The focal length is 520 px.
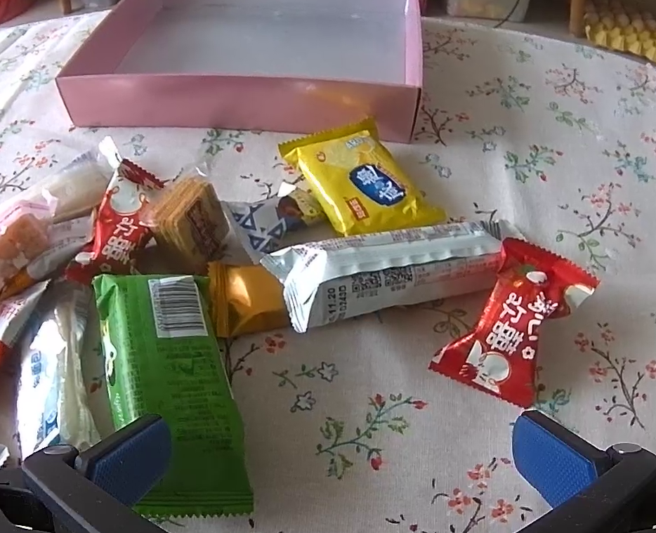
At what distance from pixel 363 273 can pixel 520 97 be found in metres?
0.246

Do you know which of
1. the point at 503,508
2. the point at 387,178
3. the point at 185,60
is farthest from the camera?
the point at 185,60

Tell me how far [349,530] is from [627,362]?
0.168 metres

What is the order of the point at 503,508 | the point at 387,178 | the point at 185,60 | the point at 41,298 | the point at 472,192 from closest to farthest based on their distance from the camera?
the point at 503,508
the point at 41,298
the point at 387,178
the point at 472,192
the point at 185,60

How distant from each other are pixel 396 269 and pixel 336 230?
69 millimetres

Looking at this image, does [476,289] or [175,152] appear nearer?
[476,289]

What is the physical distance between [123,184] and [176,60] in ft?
0.623

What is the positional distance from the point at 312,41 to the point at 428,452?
34.6 cm

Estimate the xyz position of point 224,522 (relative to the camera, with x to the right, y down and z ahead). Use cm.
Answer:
(-4.4, 10.7, 19.9)

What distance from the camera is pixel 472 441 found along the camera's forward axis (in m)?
0.221

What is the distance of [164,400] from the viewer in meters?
0.187

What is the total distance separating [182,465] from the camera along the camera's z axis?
182 mm

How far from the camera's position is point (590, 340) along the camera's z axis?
0.251m

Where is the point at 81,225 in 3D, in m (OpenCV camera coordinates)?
(-0.138, -0.024, 0.270)

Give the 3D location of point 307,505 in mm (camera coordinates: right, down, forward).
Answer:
(-9, 100, 204)

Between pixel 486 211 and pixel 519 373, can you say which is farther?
pixel 486 211

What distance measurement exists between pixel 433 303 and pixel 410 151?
12.0cm

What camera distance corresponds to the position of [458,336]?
25.6 cm

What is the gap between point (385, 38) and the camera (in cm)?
42.6

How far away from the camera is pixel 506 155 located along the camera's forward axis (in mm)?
335

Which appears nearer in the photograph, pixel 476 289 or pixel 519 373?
pixel 519 373

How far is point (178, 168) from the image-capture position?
32.3cm

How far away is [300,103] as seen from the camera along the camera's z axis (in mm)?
323
